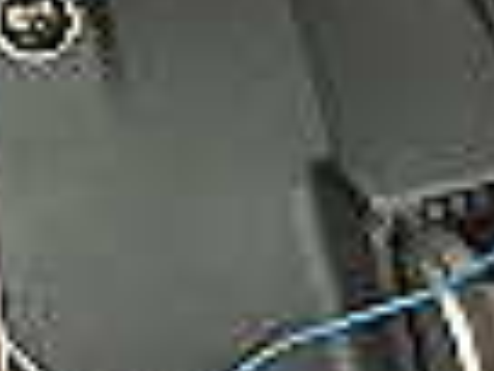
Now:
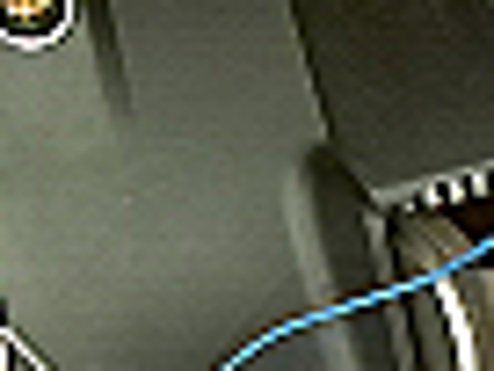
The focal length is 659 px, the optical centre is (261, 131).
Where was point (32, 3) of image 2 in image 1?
[37, 18]
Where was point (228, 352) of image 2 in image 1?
[230, 367]
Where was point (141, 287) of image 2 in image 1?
[145, 299]
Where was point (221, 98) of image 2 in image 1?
[225, 110]
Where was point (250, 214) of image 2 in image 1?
[254, 226]
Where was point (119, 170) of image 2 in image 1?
[124, 183]
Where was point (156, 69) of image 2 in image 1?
[160, 81]
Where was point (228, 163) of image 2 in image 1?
[232, 176]
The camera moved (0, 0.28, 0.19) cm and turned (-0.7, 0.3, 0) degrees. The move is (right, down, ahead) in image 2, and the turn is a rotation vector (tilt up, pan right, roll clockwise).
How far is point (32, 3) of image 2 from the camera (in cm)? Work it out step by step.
Match in image 1: (37, 18)
Lens distortion: small
Corrected for the turn = (37, 18) rotated by (0.7, -0.3, 0) degrees = (33, 9)
Shift in y = 9 − 3 = 6 px, too small to triangulate
Depth ≈ 41.5 cm
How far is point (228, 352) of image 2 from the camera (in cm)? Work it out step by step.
Match in image 1: (230, 367)
Lens distortion: small
Corrected for the turn = (230, 367) rotated by (0.7, -0.3, 0) degrees = (227, 358)
Shift in y = 358 − 352 = 6 px, too small to triangulate
Depth ≈ 38.8 cm
